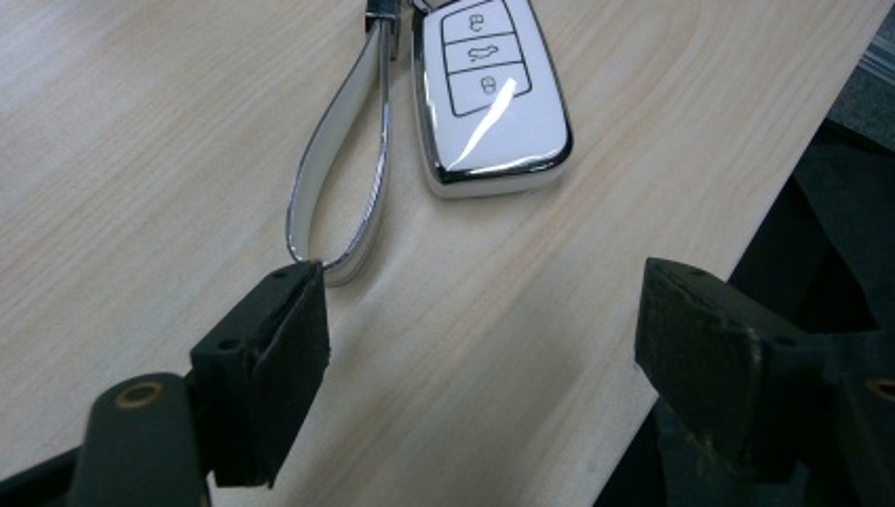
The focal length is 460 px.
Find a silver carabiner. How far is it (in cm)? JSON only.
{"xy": [302, 216], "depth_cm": 12.2}
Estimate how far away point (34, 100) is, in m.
0.131
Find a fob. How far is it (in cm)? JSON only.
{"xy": [494, 132], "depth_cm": 12.1}
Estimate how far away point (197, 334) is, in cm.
11.4
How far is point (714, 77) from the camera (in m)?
0.149
